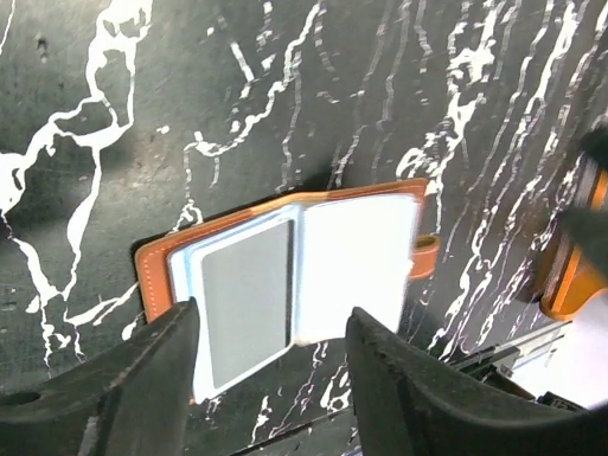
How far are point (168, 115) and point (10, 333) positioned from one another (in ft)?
0.334

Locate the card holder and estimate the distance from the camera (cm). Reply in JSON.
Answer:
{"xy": [362, 250], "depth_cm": 24.5}

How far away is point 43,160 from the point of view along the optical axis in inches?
5.92

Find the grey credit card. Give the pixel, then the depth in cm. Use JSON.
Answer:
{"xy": [245, 300], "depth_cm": 22.6}

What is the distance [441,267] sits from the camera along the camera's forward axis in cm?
38.2

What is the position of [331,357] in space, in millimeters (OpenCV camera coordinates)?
(19, 92, 328)

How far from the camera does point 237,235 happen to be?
205 mm

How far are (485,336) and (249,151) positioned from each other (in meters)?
0.433

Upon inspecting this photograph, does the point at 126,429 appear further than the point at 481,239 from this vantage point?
No

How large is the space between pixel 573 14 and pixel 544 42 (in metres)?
0.034

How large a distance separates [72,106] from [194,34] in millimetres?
50

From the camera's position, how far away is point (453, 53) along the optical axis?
27.3 cm

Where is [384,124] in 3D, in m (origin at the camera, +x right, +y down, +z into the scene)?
(0.044, -0.056, 0.259)

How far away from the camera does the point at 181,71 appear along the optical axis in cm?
17.0

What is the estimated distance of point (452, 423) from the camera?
0.191ft

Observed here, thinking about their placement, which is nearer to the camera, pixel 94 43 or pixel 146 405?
pixel 146 405

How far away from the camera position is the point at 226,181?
0.205 metres

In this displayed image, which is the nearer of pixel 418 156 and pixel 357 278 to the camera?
pixel 357 278

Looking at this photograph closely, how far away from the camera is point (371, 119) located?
251mm
